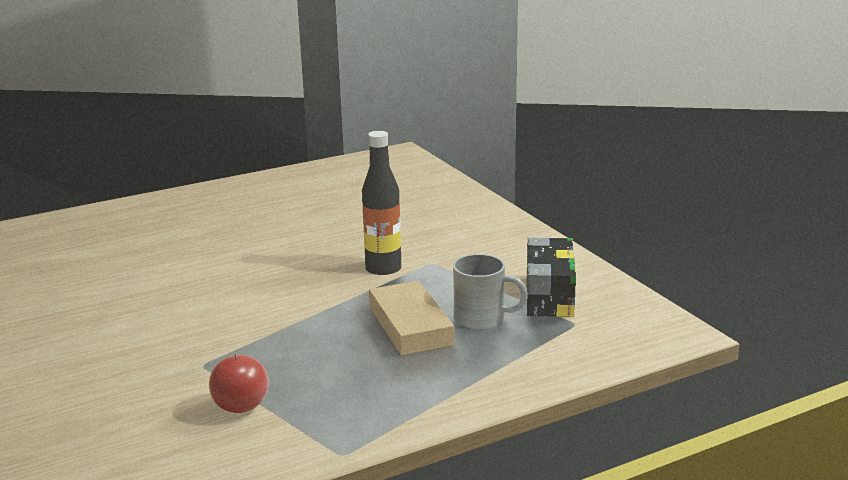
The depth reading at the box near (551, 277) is 1.56 metres.
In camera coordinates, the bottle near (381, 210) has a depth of 1.68 metres.
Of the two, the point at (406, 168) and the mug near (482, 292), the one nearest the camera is the mug near (482, 292).
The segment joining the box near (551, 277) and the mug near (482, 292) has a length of 0.11 metres.
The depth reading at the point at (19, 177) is 4.11 metres.
